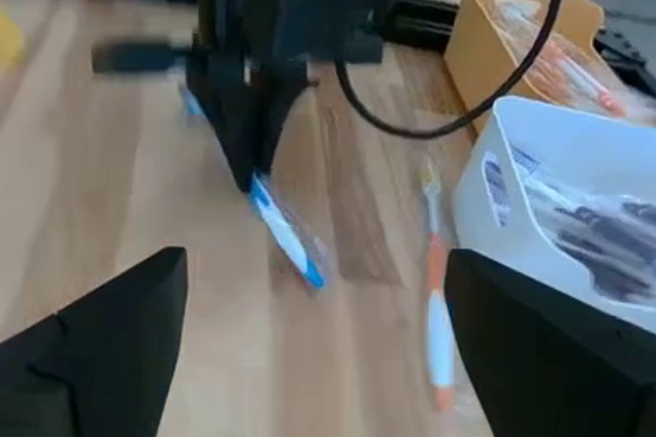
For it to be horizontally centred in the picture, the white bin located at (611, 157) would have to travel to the left.
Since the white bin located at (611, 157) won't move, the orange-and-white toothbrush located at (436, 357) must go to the right in the image to meet it.
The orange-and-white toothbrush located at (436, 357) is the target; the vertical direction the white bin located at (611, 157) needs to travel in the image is down.
